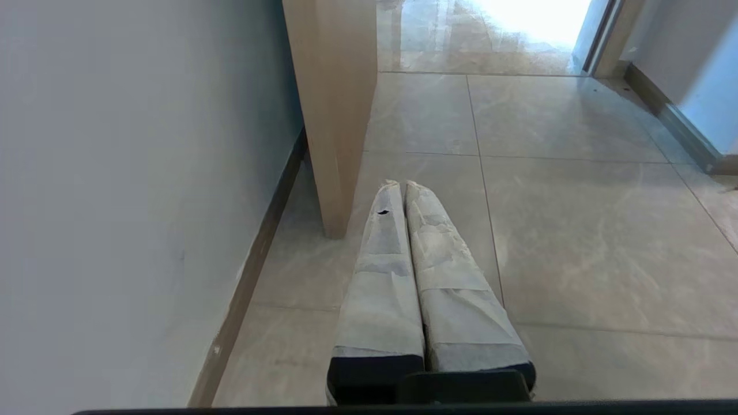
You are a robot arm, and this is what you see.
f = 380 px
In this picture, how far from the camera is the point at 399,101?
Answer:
155.8 cm
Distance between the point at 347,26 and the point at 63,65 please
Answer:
64.2 cm
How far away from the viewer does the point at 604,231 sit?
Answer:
102.7 cm
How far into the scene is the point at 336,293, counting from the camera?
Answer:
91.4 cm
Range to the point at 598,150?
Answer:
128.2 cm
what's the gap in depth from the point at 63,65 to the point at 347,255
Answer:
59.5 cm
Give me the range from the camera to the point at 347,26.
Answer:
89.9 cm
